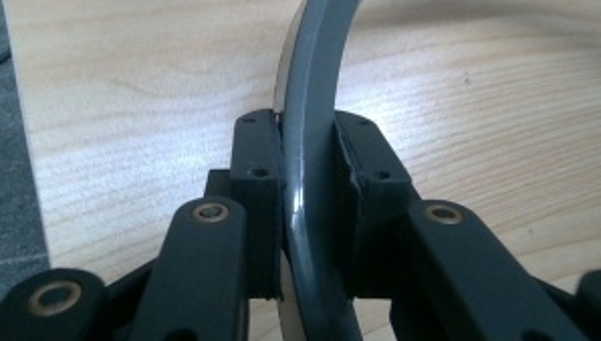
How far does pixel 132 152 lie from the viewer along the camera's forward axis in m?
0.155

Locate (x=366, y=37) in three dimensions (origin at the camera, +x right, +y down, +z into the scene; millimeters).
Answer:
(28, -59, 193)

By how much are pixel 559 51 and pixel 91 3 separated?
0.217m

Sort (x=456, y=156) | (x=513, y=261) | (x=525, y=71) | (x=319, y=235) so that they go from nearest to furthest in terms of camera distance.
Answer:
(x=513, y=261) < (x=319, y=235) < (x=456, y=156) < (x=525, y=71)

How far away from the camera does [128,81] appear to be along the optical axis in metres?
0.161

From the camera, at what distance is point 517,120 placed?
205mm

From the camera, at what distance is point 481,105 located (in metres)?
0.201

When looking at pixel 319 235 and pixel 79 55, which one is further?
pixel 79 55

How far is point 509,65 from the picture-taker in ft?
0.691

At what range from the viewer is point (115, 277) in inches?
5.69

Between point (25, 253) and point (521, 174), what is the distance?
2.426ft

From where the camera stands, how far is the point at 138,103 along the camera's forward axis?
0.160 meters

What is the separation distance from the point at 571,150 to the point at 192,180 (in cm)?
17.3

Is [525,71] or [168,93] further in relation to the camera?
[525,71]

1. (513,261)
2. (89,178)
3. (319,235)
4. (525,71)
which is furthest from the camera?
(525,71)

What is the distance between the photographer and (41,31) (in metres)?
0.156

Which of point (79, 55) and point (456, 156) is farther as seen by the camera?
point (456, 156)

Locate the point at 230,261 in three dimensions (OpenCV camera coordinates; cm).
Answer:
(-1.0, 1.3, 6.4)

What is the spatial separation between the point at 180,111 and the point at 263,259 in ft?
0.316

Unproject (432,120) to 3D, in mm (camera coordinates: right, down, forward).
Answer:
(57, -22, 192)

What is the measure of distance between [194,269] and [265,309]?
9.8 cm

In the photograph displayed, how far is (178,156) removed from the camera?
0.523ft

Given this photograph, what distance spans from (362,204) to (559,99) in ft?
0.592
